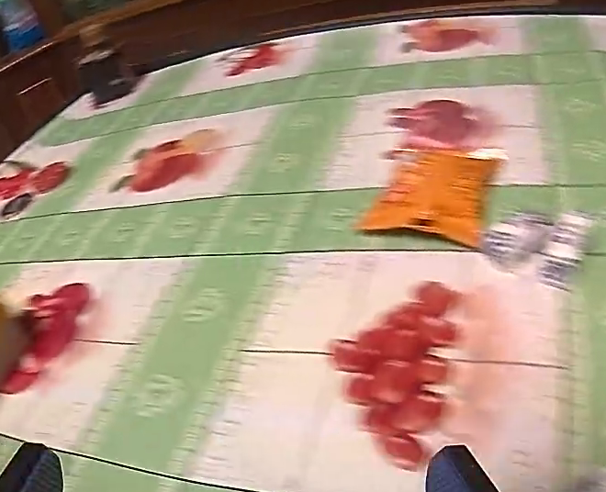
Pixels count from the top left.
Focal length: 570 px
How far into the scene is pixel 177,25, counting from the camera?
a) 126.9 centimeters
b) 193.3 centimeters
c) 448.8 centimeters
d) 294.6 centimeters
a
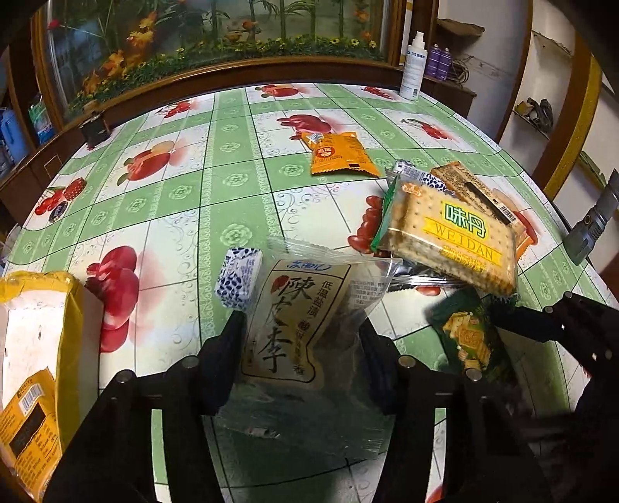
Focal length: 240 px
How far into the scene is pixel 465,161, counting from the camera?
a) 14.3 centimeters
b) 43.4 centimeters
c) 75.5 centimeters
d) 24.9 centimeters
d
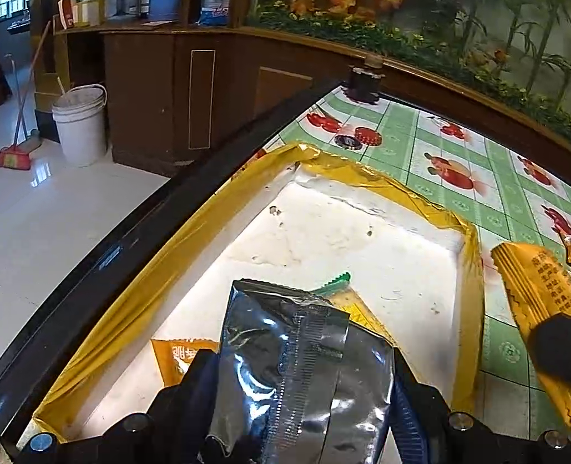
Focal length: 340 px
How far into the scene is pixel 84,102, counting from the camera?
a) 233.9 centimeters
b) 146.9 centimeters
b
